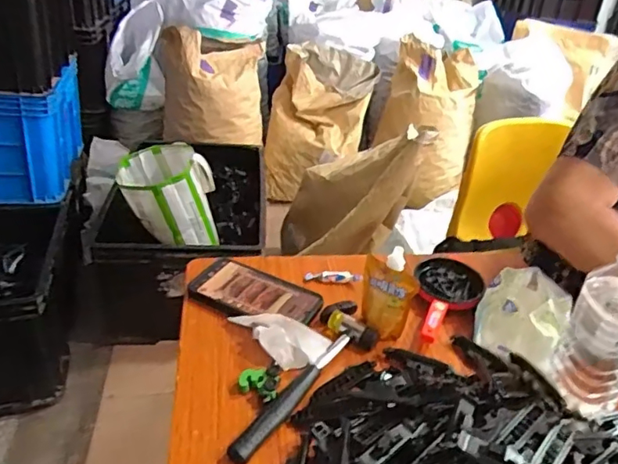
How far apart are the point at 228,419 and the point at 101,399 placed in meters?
0.91

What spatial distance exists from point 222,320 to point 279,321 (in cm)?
8.9

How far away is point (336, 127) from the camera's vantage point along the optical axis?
2.08 m

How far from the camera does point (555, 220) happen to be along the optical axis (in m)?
0.65

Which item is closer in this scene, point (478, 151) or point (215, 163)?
point (478, 151)

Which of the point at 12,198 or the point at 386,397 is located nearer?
the point at 386,397

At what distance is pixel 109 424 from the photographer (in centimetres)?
128.5

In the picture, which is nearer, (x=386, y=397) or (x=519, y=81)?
(x=386, y=397)

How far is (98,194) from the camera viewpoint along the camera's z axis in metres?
1.91

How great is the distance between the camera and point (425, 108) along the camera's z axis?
77.07 inches

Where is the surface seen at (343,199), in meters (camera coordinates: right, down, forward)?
(0.109, -0.102, 1.647)

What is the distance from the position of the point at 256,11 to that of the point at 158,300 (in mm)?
1452

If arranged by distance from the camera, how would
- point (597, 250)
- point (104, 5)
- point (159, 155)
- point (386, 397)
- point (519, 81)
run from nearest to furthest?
1. point (386, 397)
2. point (597, 250)
3. point (159, 155)
4. point (519, 81)
5. point (104, 5)

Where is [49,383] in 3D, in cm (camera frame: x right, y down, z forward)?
(-70.8, 41.1, 152.5)

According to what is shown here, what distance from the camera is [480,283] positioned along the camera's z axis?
2.435 ft

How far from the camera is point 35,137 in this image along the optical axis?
1.44m

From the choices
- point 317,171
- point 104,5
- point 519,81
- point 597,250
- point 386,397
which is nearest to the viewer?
point 386,397

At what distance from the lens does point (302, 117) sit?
84.14 inches

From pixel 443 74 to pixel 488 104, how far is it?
22.5 cm

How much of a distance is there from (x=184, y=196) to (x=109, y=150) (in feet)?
3.06

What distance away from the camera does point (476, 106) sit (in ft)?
6.90

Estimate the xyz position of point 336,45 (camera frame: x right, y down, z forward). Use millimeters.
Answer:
(123, -817, 2289)

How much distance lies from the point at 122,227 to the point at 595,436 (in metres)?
1.28
